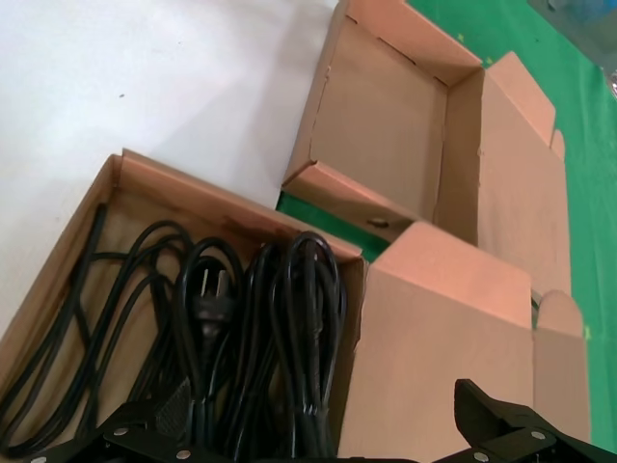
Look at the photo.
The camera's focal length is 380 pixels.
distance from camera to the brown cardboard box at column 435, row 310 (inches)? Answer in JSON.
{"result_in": 11.8}
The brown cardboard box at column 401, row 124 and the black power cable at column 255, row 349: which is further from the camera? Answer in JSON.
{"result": "brown cardboard box"}
